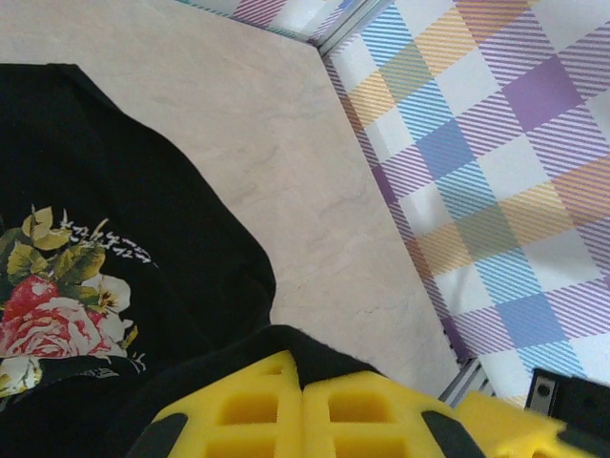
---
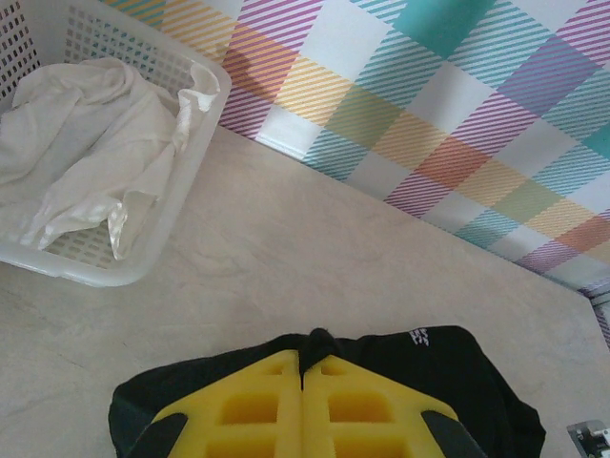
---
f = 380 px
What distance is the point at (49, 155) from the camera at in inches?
Approx. 14.5 inches.
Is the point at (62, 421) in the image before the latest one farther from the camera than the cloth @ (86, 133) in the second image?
No.
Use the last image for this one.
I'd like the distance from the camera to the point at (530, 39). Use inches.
Approx. 17.9 inches.
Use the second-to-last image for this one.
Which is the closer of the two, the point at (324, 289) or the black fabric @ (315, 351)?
The black fabric @ (315, 351).
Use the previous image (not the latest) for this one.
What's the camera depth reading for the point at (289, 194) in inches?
Approx. 21.6 inches.
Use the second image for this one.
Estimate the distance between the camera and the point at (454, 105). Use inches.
Approx. 21.1 inches.
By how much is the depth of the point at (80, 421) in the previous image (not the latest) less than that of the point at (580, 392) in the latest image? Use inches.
15.3 inches.
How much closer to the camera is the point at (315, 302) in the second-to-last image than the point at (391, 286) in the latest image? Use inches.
3.1 inches.
